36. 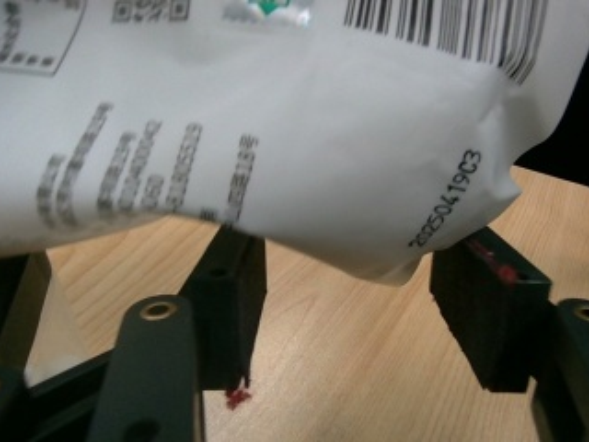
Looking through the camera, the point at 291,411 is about 15 centimetres away.
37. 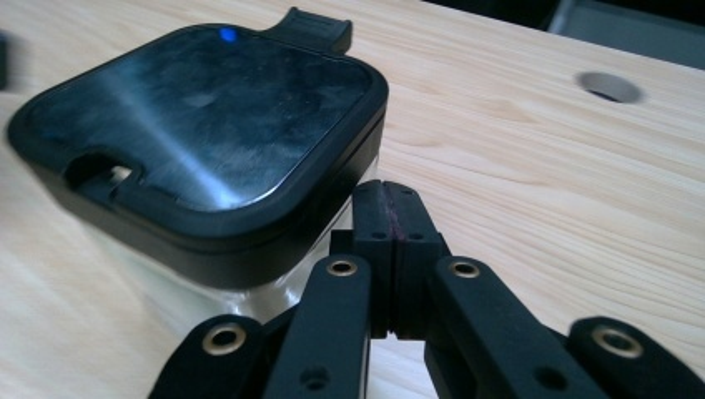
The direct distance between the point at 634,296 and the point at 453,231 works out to 8 centimetres.
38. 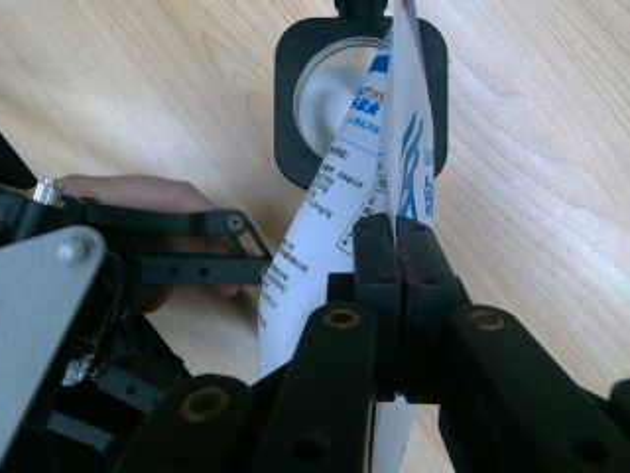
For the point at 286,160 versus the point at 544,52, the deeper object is the point at 544,52.
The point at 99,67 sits 28 centimetres from the camera.
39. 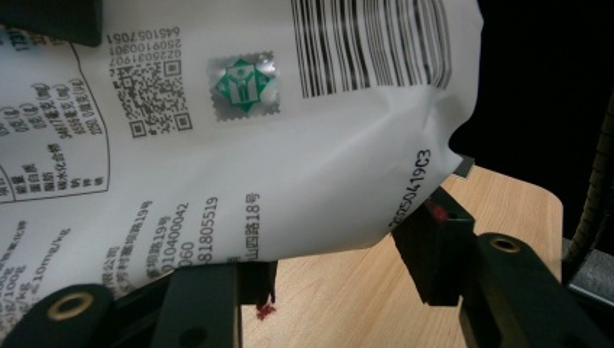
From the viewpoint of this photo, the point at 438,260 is 7 centimetres away.
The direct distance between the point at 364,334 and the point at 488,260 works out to 13 centimetres.
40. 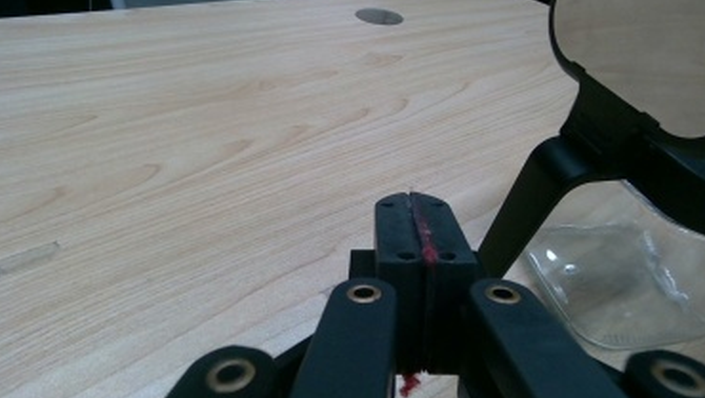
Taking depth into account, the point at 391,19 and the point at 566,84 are 18 centimetres apart.
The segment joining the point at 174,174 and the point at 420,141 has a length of 14 centimetres.
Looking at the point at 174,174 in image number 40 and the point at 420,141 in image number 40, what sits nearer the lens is the point at 174,174 in image number 40.
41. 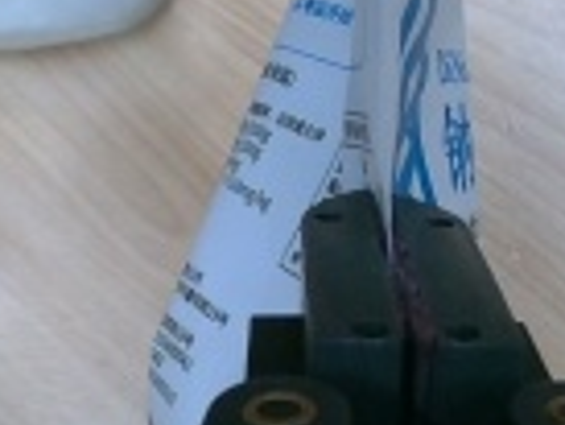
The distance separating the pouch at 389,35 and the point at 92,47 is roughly 15 centimetres.
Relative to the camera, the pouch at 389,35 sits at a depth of 12 centimetres.
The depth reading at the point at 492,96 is 24 centimetres.
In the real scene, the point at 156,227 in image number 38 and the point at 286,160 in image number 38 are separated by 6 centimetres, point to point.
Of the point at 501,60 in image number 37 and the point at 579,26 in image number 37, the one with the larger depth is the point at 579,26 in image number 37.
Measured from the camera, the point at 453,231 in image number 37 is 17 centimetres away.
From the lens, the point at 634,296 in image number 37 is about 15 centimetres away.
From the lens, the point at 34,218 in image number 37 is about 17 centimetres away.
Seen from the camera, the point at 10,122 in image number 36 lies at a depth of 7 centimetres.
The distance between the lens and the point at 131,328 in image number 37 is 13 centimetres.
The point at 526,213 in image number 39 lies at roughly 27 centimetres from the camera.
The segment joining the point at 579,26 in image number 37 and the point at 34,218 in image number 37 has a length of 159 centimetres.
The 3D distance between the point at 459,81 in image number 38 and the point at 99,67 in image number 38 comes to 22 centimetres.
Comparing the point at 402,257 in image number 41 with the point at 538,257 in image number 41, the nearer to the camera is the point at 402,257 in image number 41.
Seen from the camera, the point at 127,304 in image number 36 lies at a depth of 20 centimetres.
